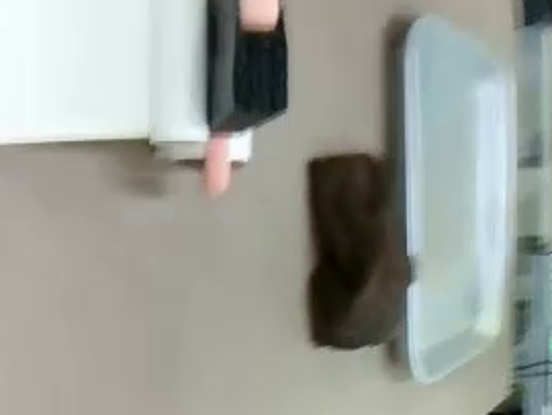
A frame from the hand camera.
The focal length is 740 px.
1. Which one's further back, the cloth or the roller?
the cloth
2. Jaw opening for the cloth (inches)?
around 2.8 inches
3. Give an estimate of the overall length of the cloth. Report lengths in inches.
around 6.2 inches
